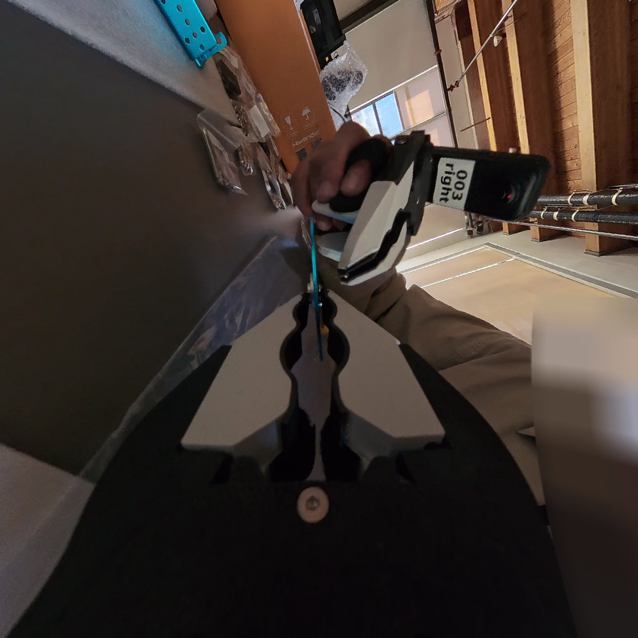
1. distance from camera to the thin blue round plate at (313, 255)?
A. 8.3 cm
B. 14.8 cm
B.
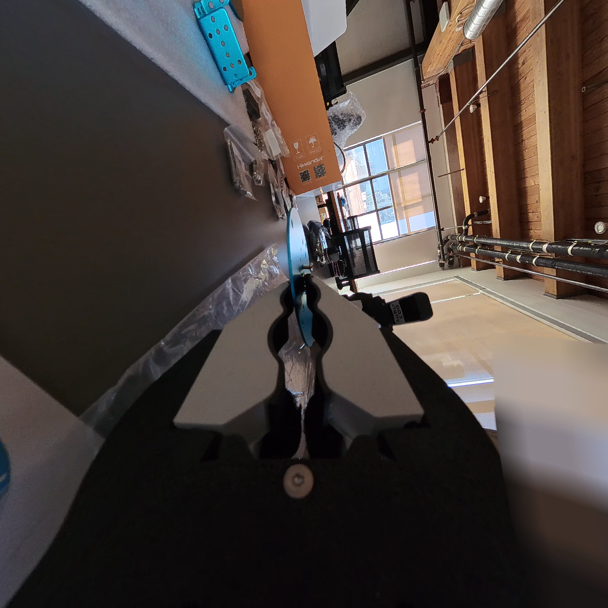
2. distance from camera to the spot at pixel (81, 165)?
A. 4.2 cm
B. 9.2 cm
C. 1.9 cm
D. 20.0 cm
B.
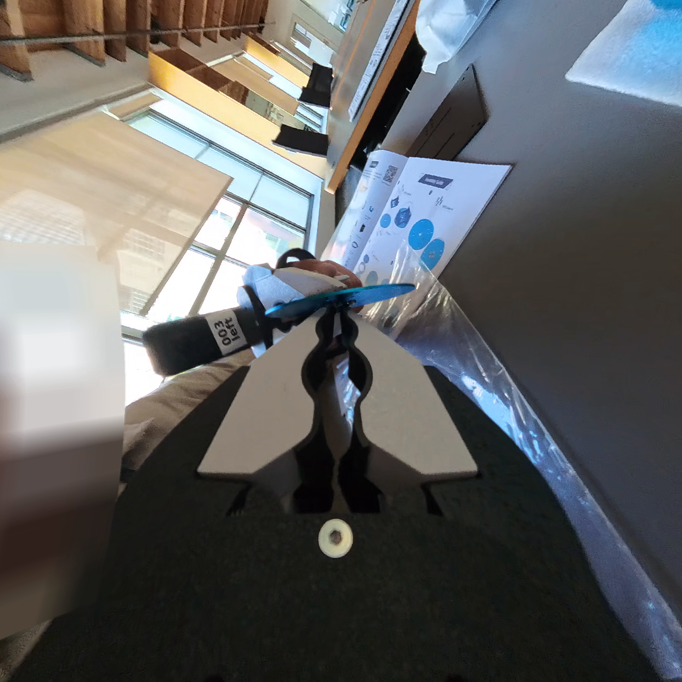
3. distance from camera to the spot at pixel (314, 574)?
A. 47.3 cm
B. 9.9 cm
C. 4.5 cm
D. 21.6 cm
C.
